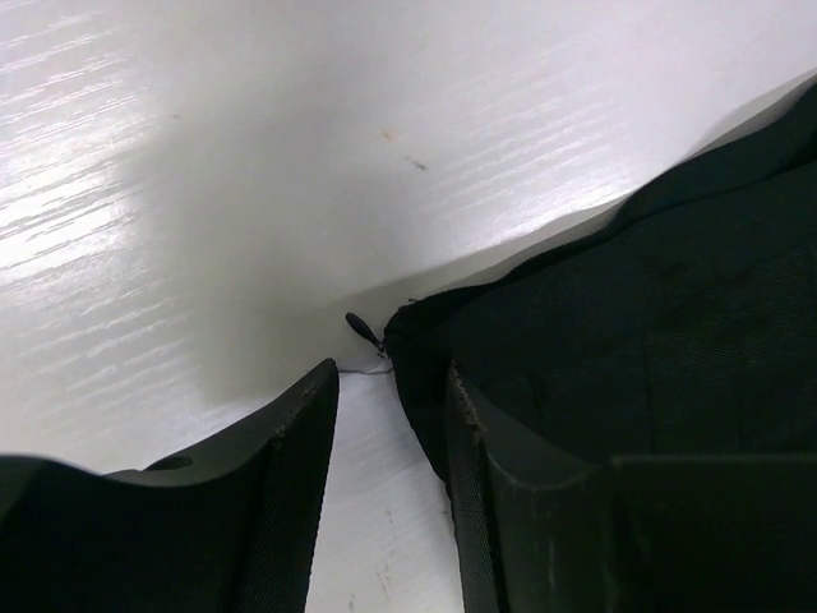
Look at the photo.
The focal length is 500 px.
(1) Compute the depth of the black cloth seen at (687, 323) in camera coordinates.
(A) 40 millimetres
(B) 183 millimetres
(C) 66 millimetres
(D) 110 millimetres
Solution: (B)
